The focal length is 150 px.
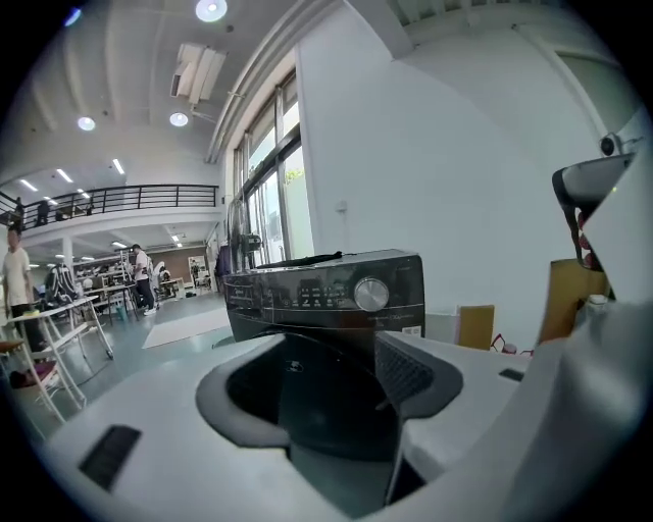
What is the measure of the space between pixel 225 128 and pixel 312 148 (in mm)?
4095

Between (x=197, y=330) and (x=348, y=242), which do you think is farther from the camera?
(x=197, y=330)

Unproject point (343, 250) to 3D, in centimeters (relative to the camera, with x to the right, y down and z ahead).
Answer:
(12.9, -6.7, 128.0)

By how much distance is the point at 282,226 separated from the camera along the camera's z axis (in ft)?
7.466

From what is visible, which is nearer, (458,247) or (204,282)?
(458,247)

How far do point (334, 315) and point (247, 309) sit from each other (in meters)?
0.279

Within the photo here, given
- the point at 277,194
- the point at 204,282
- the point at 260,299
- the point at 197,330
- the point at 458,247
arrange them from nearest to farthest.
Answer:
the point at 260,299 < the point at 458,247 < the point at 197,330 < the point at 277,194 < the point at 204,282

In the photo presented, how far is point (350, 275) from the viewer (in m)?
0.303

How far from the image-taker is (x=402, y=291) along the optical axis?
279mm

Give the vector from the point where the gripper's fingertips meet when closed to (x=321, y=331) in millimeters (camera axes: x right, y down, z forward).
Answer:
(-21, 114, 220)

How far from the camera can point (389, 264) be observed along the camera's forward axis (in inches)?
11.16

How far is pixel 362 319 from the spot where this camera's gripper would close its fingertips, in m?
0.213

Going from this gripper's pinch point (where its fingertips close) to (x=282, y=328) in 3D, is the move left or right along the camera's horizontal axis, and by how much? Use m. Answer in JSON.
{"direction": "left", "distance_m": 0.127}

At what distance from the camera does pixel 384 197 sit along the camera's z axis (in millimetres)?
988

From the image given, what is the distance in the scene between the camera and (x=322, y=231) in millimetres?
1403

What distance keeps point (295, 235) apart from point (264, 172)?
1477 mm

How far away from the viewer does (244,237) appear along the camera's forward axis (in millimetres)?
1251

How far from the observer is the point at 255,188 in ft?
9.642

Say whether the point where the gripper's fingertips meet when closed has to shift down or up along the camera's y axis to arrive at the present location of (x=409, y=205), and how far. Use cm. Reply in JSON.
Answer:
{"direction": "up", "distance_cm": 38.9}

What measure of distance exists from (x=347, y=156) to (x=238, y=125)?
4139 millimetres

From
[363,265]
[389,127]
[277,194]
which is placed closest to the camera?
[363,265]

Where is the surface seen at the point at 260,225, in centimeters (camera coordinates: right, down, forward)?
(-132.1, -64.0, 286.4)

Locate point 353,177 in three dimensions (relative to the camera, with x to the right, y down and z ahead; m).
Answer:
(0.201, -0.631, 1.122)

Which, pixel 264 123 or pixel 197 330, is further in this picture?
pixel 264 123

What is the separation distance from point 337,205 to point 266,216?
1951 millimetres

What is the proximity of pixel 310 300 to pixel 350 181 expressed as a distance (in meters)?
1.097

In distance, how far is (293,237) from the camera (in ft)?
7.474
